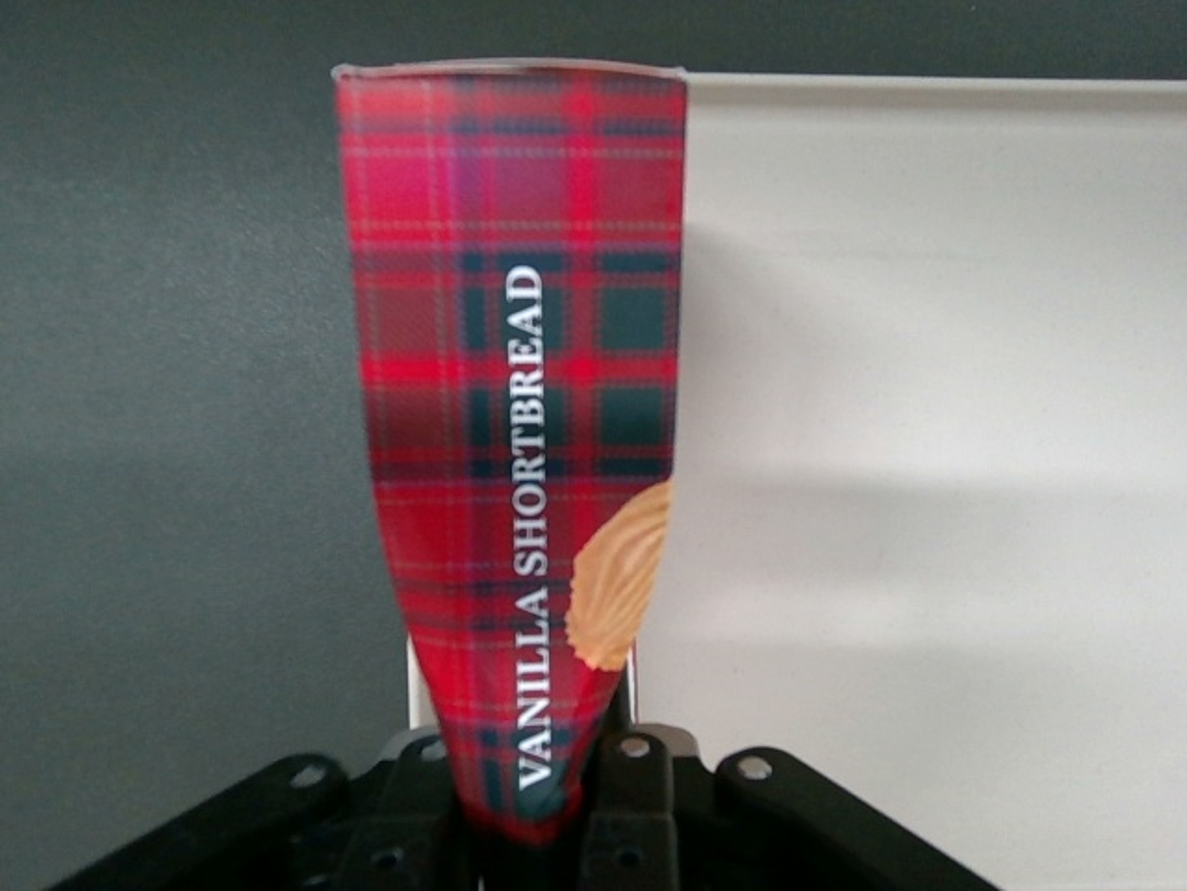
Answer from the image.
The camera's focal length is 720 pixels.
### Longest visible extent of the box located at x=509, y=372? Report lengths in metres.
around 0.098 m

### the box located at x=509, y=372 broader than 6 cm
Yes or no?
no

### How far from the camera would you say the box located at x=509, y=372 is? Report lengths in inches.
around 3.3 in

